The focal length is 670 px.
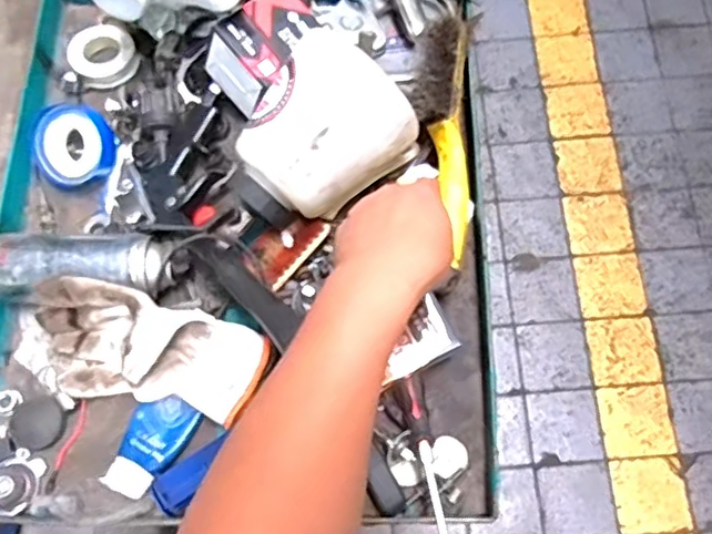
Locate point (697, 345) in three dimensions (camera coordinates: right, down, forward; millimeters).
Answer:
(745, 171, 1434)

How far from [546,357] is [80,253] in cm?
110.1

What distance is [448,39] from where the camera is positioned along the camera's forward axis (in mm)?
598

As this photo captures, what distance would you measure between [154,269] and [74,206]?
142 millimetres

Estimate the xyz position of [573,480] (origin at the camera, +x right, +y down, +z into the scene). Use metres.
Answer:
(0.448, 0.439, 1.353)

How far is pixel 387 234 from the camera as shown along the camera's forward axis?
0.42 metres

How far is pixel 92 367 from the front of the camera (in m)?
0.59

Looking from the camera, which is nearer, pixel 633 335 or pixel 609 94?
pixel 633 335

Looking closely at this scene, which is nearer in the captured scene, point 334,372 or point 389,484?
point 334,372

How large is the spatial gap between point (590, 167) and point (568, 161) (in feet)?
0.18

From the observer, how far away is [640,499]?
1337 millimetres

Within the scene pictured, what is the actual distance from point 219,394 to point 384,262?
22.0 centimetres

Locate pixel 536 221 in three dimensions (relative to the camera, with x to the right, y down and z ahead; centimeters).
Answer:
(42.1, -10.7, 155.3)

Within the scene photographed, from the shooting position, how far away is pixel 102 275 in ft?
1.87

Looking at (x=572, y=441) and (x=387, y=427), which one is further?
(x=572, y=441)

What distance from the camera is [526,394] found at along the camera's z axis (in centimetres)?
141.7

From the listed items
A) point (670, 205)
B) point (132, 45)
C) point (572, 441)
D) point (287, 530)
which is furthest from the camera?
point (670, 205)

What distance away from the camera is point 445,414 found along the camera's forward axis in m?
0.57

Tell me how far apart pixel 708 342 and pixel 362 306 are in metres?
1.30

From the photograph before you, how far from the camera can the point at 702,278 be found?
1474 mm

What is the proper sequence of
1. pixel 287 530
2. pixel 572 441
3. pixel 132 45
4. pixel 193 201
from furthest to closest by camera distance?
pixel 572 441, pixel 132 45, pixel 193 201, pixel 287 530

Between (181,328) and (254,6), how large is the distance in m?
0.29

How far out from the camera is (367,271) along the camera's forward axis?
40.5 cm
